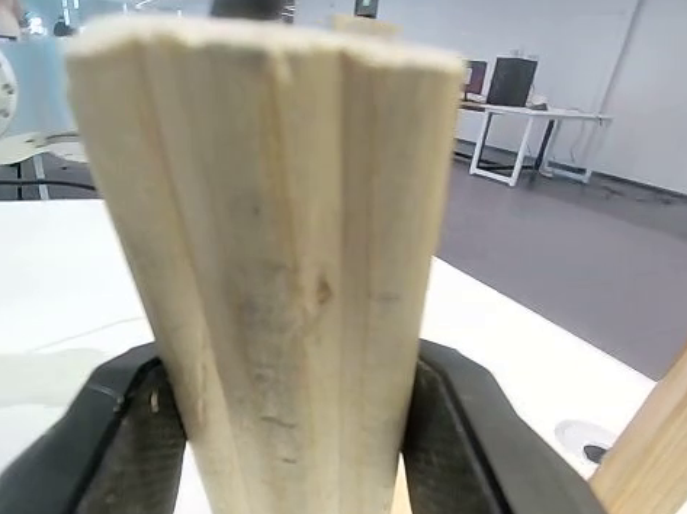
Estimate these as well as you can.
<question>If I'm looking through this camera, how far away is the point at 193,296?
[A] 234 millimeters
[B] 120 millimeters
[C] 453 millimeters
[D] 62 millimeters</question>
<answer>[D] 62 millimeters</answer>
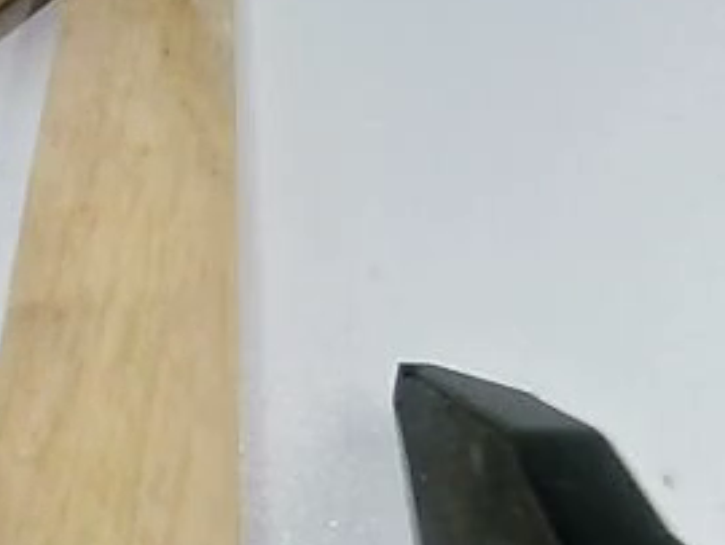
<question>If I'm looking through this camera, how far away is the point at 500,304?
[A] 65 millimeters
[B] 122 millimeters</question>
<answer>[B] 122 millimeters</answer>
